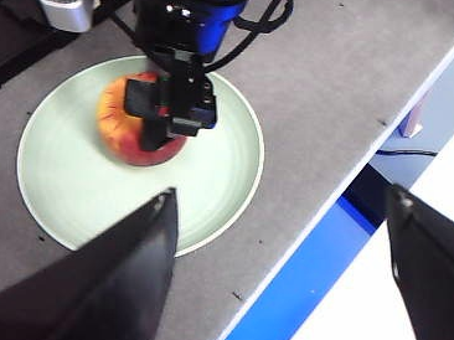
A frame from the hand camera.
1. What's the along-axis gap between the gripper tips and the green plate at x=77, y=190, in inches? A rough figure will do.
12 inches or so.
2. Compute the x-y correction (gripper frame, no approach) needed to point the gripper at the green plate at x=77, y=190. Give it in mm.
The gripper should go 170 millimetres left and 169 millimetres down.
